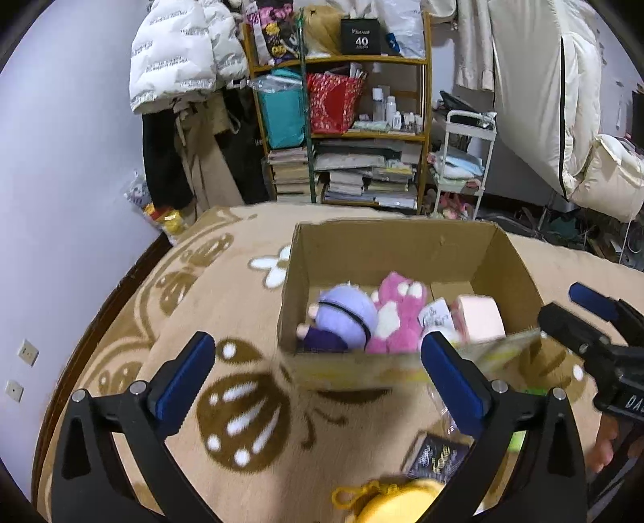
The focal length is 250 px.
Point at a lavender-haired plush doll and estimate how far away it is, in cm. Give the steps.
Location: (346, 316)
Edges: (310, 305), (369, 339)
Size in the image = sqrt((369 - 310)^2 + (339 - 305)^2) = 68 px
Actual size ≈ 7.0 cm
Depth = focal length * actual size / size in the image = 250 * 7.0 / 68 = 25.7 cm
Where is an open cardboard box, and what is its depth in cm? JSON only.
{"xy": [387, 250], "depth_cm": 27.8}
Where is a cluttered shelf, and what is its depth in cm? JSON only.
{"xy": [346, 121], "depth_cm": 86.1}
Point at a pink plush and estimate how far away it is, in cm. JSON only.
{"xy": [397, 312], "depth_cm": 24.7}
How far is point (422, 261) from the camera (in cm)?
28.8
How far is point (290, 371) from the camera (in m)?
0.194
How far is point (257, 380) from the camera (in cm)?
24.8
